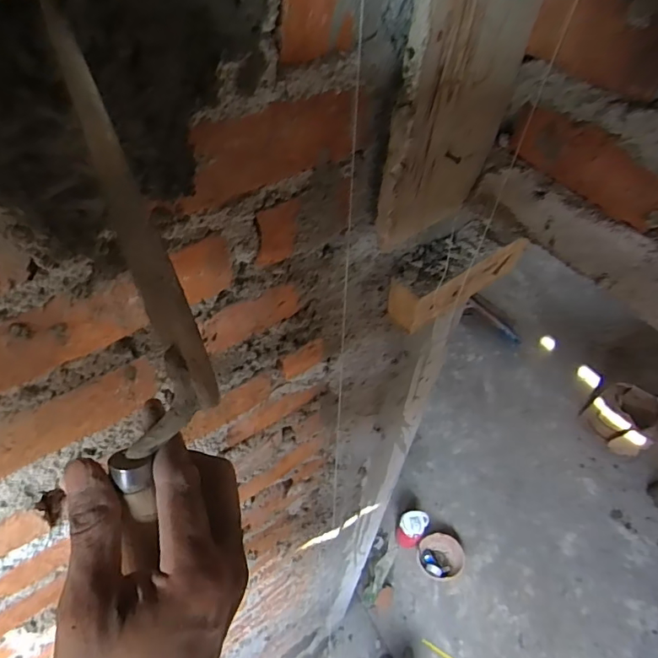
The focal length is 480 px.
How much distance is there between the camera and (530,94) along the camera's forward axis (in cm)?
37.0

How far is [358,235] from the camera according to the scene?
428 mm

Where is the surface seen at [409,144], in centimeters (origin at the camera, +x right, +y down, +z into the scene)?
(5.7, -13.0, 33.8)

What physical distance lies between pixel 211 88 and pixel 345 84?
0.310ft

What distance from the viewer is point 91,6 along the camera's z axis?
0.594 feet

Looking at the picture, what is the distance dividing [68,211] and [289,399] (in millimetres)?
359

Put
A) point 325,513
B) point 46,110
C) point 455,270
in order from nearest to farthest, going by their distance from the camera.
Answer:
1. point 46,110
2. point 455,270
3. point 325,513

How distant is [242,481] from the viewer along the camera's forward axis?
0.598m

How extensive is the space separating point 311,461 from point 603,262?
48.3cm

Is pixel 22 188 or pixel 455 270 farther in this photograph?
pixel 455 270

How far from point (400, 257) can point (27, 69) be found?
0.364 meters

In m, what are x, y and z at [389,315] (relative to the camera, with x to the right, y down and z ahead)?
(0.070, -0.015, 0.558)

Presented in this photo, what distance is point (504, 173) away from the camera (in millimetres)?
418

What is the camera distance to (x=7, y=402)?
1.040 feet

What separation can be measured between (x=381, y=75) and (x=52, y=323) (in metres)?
0.262

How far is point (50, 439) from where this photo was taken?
0.351m

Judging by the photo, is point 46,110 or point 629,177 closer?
point 46,110

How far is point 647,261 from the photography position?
0.363 m

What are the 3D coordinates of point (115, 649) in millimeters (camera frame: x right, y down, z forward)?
(-86, 129, 193)

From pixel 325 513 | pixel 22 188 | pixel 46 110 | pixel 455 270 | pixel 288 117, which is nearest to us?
pixel 46 110

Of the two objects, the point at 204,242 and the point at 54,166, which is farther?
the point at 204,242

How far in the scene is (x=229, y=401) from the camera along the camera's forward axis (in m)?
0.455

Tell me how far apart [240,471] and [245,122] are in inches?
16.42
